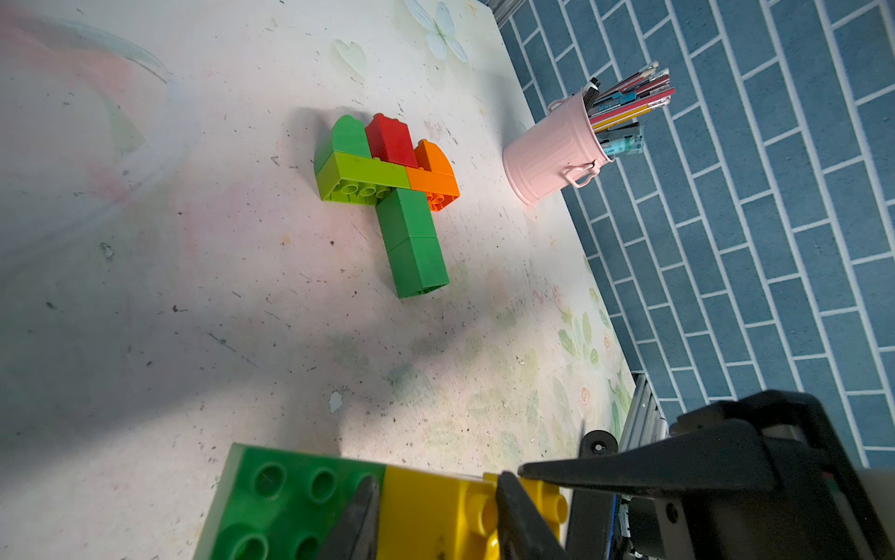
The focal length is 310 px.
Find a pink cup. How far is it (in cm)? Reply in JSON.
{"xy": [557, 154], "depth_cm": 40.6}
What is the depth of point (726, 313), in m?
0.549
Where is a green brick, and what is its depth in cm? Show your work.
Location: (346, 141)
Opposite edges: (318, 148), (365, 134)
Size in the image = √((365 - 318)² + (148 - 134)²) = 49 px
True size ≈ 3.6 cm
Distance = focal length · true size / size in the image = 310 · 3.6 / 49 = 22.8 cm
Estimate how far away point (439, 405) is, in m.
0.268
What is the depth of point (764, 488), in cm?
10.3
